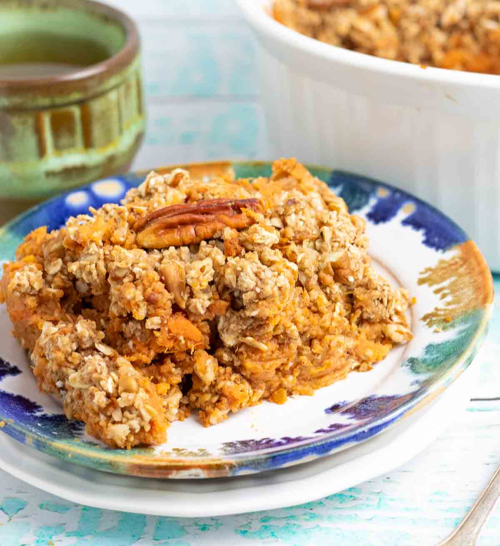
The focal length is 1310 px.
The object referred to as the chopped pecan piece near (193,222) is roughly four centimetres long.
